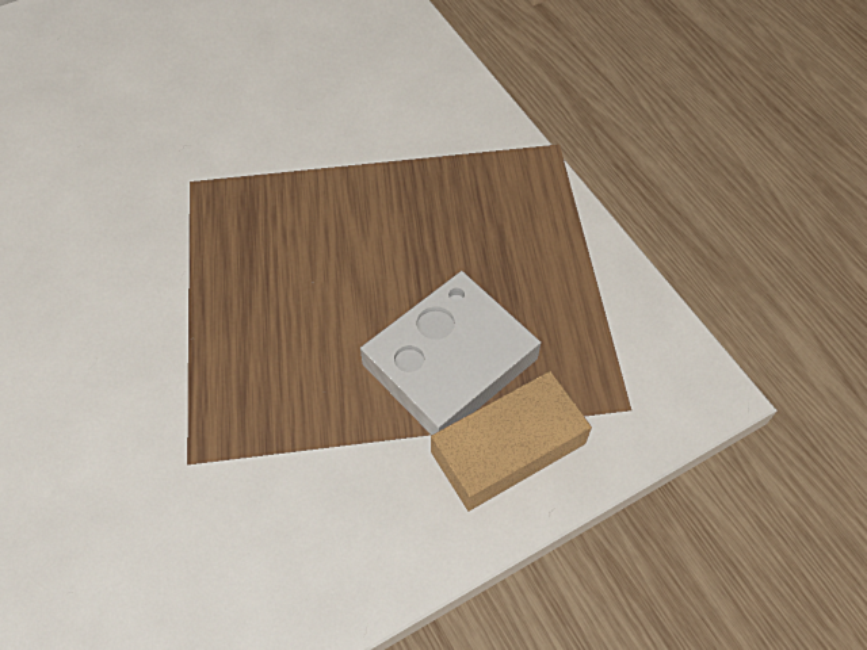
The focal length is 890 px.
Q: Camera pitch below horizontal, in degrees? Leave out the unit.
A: 59
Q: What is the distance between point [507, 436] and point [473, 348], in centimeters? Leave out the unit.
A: 8.1
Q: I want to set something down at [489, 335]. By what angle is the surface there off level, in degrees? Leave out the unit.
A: 0
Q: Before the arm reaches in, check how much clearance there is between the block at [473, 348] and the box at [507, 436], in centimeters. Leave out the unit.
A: 0.5
